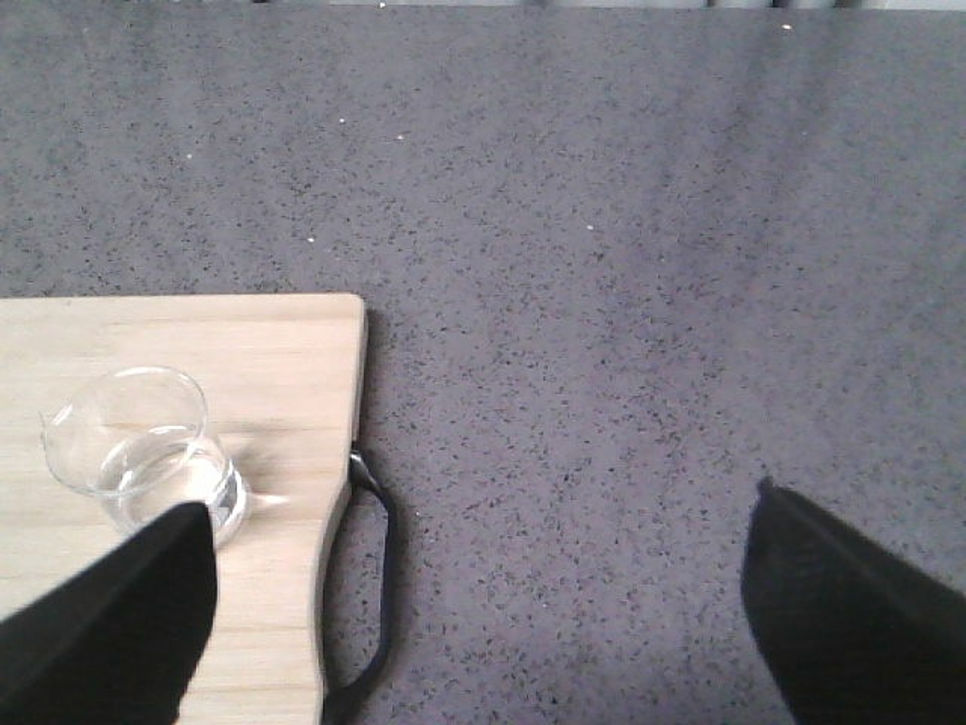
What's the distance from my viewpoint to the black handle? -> 24.7 cm
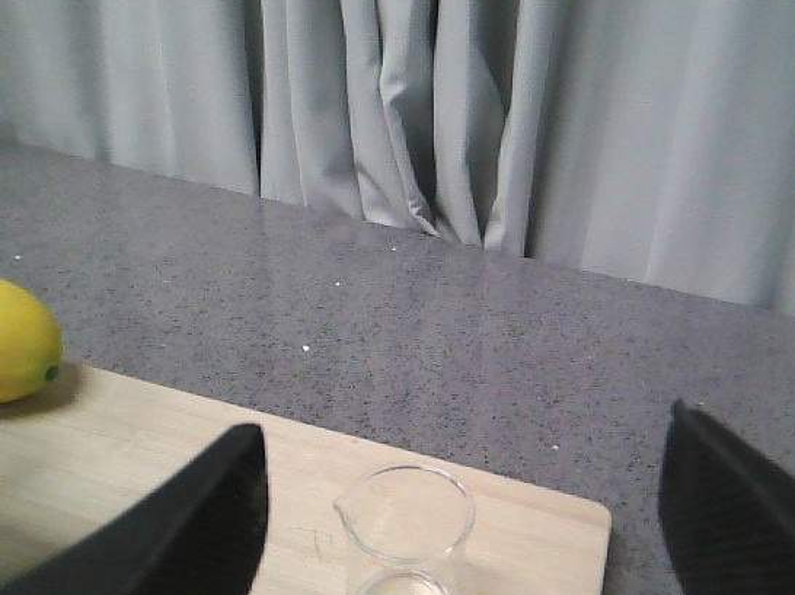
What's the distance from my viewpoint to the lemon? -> 36.7 cm
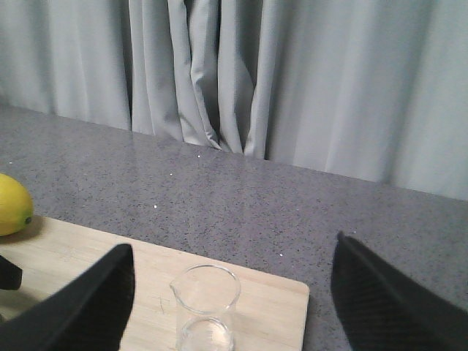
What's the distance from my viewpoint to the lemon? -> 36.9 cm
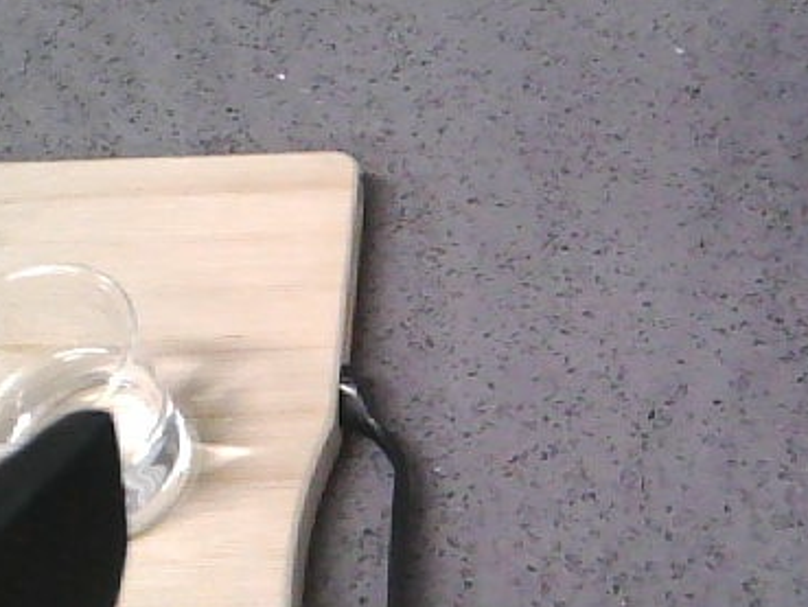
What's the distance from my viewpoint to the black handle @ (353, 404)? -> 30.6 cm
